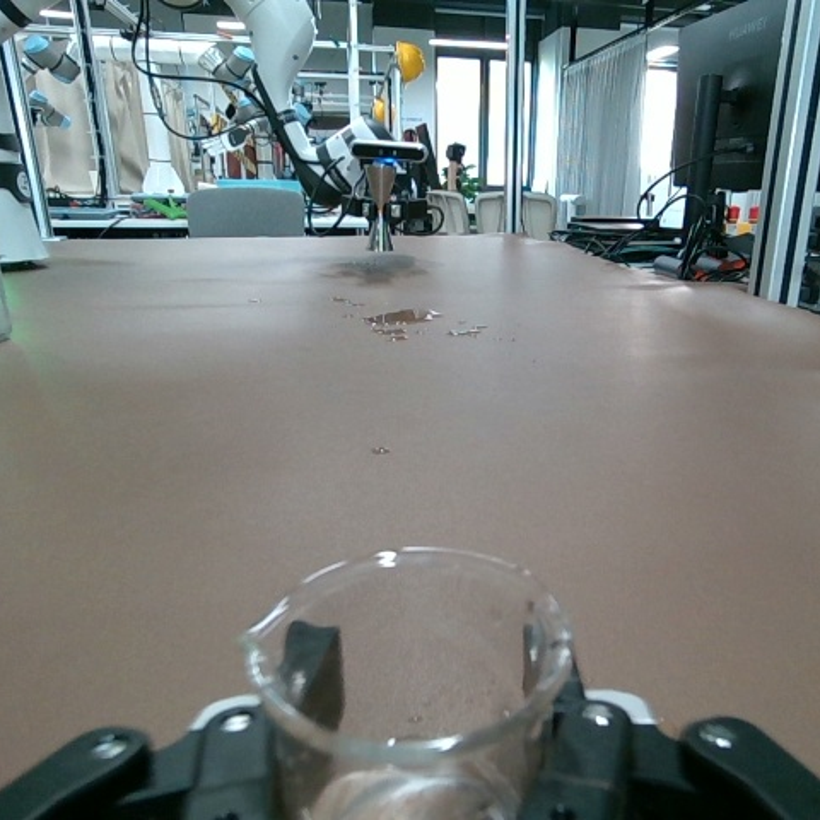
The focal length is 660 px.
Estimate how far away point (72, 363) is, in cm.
48.9
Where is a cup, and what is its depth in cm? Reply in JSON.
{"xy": [410, 670], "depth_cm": 15.2}
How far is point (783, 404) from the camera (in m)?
0.41
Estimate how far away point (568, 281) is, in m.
0.95
